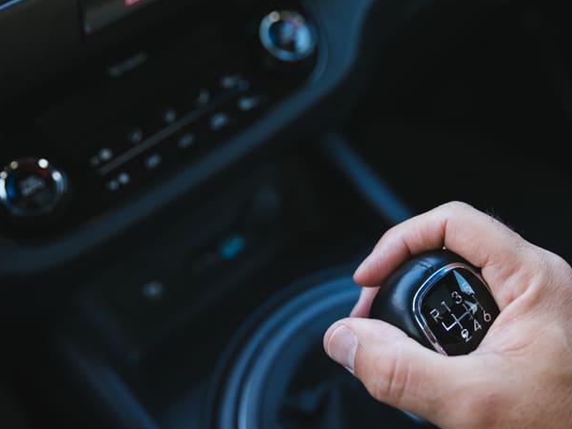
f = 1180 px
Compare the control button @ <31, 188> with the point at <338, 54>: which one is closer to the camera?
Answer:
The control button @ <31, 188>
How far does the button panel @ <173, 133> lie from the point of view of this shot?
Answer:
761 millimeters
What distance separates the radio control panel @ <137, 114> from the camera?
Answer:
751 millimeters
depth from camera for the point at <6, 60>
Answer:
678 millimeters
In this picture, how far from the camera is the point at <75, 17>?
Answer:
694 millimeters
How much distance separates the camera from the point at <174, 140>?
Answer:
761 millimeters
